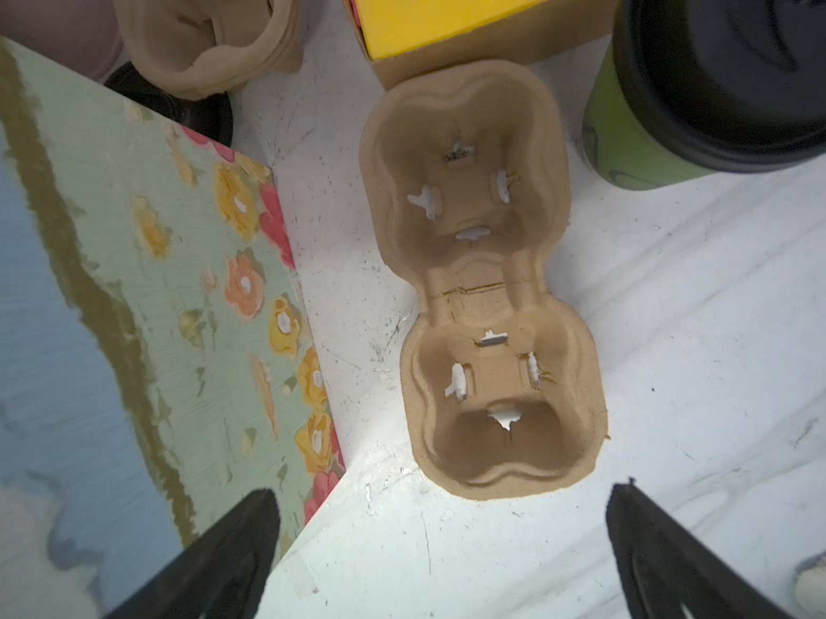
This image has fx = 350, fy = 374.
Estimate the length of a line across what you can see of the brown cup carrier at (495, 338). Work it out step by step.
True size ≈ 21.4 cm
Edge pixels: (446, 69), (524, 494)
Size in the image = √((524 - 446)² + (494 - 69)²) = 432 px
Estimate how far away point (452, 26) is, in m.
0.175
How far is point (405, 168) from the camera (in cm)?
20.6
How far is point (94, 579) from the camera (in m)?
0.098
